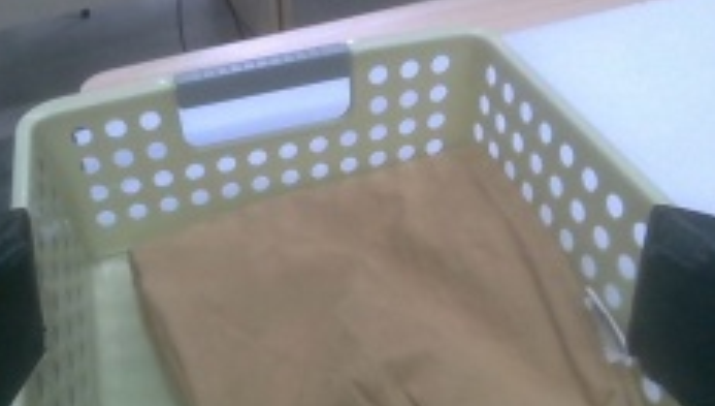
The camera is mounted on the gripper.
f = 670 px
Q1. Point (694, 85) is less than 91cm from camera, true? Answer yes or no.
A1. yes

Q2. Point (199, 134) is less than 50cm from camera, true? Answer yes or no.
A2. yes

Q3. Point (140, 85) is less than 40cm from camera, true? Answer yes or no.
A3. yes

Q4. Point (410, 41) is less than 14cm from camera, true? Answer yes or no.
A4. no

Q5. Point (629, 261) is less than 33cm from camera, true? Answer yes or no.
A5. yes

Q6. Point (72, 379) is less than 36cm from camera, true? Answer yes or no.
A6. yes

